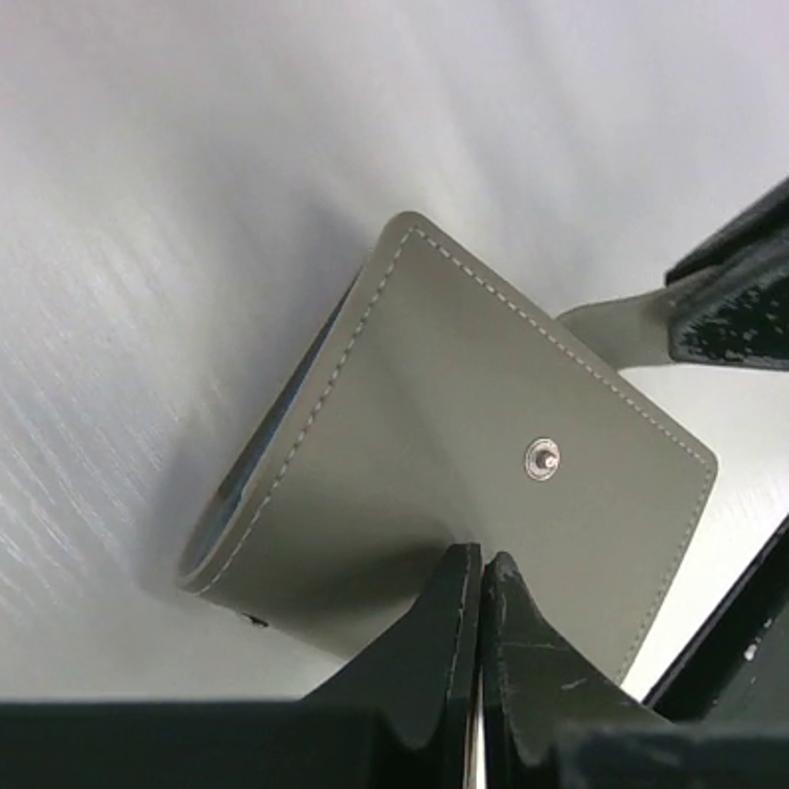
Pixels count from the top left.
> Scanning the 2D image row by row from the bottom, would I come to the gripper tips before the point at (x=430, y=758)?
no
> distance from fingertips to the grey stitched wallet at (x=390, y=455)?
0.028 metres
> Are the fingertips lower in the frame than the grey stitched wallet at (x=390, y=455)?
yes
